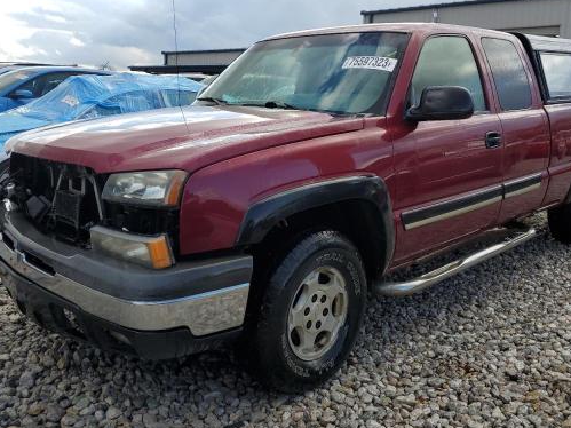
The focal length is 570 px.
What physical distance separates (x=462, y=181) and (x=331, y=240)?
1179 millimetres

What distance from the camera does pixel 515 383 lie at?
294 cm

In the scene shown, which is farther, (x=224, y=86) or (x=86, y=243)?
(x=224, y=86)

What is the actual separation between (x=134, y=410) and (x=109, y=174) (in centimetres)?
111

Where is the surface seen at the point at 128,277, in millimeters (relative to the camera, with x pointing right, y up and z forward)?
(-588, -237, 2171)

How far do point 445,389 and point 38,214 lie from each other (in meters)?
2.18

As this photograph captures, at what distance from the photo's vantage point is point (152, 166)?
7.35 feet

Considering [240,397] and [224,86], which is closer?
[240,397]

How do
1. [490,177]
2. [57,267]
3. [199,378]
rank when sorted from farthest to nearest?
[490,177] → [199,378] → [57,267]

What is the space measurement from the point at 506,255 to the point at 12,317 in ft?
12.8

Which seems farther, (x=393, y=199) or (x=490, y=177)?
(x=490, y=177)

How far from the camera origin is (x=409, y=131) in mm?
3018

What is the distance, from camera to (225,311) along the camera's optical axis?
91.6 inches

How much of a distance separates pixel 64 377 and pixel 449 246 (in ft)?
7.61

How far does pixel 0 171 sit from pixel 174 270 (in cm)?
365

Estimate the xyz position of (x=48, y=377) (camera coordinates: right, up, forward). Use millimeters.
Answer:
(-1173, -807, 2898)

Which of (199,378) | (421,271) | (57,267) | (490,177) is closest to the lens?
(57,267)

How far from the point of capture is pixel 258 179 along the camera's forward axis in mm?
2351

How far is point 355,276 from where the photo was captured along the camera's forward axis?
2.84 metres

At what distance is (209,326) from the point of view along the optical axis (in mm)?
2317

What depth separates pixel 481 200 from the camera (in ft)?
11.8

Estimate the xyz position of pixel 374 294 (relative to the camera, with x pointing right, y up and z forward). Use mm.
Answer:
(507, -457, 3242)

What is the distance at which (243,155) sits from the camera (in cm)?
236
